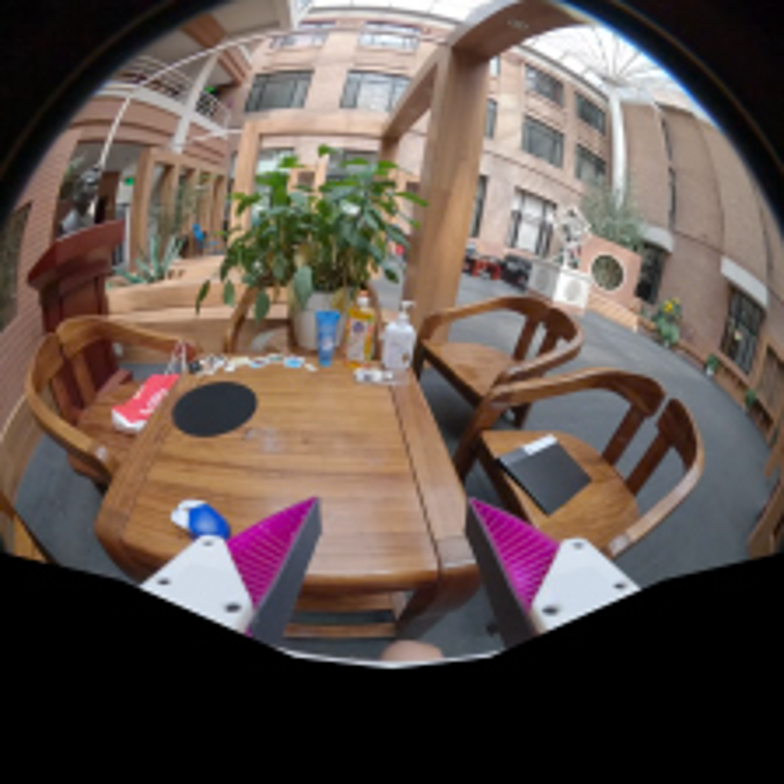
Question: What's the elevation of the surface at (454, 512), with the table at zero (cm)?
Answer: 0.0

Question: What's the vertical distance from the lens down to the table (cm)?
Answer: 40.8

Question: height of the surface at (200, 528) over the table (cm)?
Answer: 3.1

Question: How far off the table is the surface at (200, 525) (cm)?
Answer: 3.3

